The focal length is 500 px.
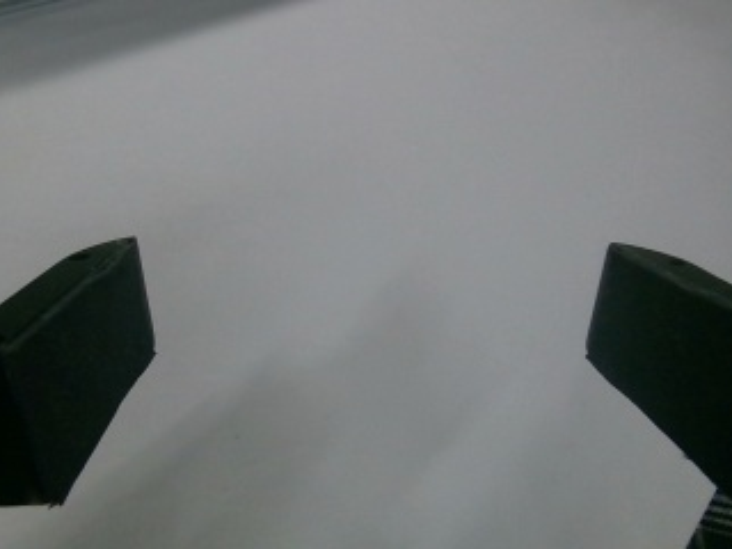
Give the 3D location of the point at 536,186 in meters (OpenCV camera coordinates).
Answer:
(0.070, -0.036, 0.208)

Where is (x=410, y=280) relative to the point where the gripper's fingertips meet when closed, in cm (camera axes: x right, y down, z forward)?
(1.2, 0.0, 5.5)

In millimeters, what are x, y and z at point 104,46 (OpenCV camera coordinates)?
(-107, -93, 196)

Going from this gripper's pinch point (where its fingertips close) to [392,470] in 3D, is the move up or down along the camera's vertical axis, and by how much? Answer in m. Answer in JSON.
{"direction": "down", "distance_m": 0.050}

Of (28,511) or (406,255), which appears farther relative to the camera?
(406,255)

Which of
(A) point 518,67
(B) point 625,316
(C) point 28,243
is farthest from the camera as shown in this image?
(A) point 518,67

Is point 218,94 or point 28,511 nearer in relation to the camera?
point 28,511

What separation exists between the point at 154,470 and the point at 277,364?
0.135 feet

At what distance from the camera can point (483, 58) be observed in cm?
25.2

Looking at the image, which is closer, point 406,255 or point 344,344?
point 344,344

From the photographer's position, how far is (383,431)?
13.7 cm

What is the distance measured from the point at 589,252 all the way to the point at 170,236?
15.2cm

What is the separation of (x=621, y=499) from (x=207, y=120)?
18.5 centimetres

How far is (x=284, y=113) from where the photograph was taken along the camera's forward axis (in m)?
0.20

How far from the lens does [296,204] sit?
0.569 ft

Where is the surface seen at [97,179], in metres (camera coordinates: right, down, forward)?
(-0.090, -0.032, 0.160)

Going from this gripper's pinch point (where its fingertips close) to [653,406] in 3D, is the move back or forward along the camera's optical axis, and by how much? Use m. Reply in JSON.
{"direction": "back", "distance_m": 0.036}

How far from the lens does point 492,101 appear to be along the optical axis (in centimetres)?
23.3

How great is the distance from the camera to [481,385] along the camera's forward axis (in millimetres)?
152

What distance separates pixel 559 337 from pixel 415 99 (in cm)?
12.0

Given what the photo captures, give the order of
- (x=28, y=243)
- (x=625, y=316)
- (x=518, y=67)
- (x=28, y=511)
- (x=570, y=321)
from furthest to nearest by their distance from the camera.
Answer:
(x=518, y=67), (x=570, y=321), (x=28, y=243), (x=28, y=511), (x=625, y=316)

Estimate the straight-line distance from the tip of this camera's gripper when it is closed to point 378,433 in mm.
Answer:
48

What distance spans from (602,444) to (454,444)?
47 mm

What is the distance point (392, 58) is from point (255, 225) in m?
0.12

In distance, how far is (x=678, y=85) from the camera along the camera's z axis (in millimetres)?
279

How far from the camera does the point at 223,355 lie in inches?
5.41

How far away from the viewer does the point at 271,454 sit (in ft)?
0.41
